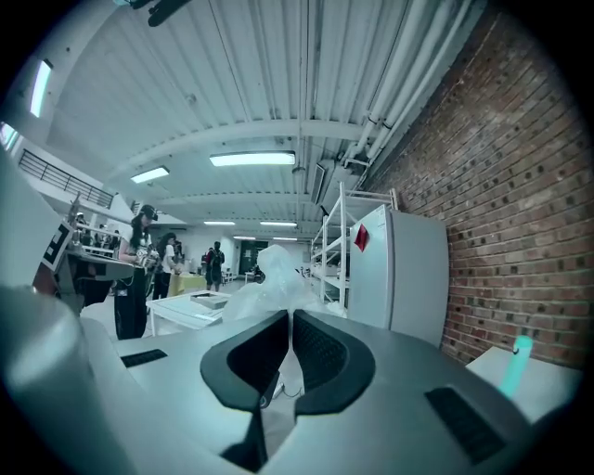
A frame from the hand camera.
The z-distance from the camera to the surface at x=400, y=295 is sixty centimetres.
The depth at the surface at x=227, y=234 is four hundred eight centimetres.
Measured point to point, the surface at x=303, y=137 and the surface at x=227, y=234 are three hundred forty-five centimetres apart.
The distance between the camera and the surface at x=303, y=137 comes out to one hundred sixty-seven centimetres.
